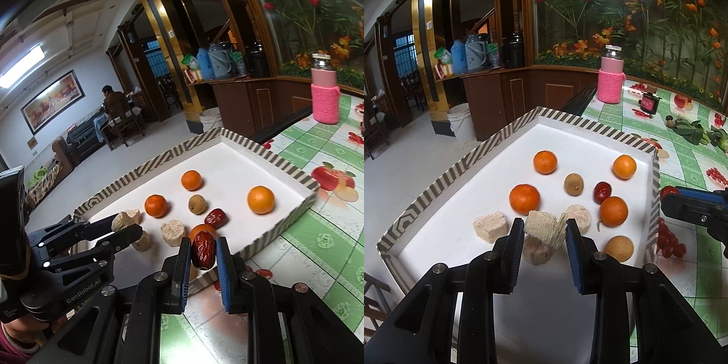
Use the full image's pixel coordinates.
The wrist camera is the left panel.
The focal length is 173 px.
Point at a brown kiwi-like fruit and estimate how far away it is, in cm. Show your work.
Position in the image: (197, 204)
Edge pixels: (191, 196), (202, 213)
Size in the image = √((202 − 191)² + (213 − 196)²) = 20 px
Real size ≈ 2.7 cm
Depth = focal length × real size ÷ size in the image = 173 × 2.7 ÷ 20 = 23.4 cm
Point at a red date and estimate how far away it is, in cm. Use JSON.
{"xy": [216, 217], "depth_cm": 20.3}
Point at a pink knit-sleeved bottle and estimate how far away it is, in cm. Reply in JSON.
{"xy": [325, 92], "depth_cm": 27.1}
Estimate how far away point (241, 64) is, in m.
1.134
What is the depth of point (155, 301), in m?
0.061
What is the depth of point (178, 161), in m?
0.320
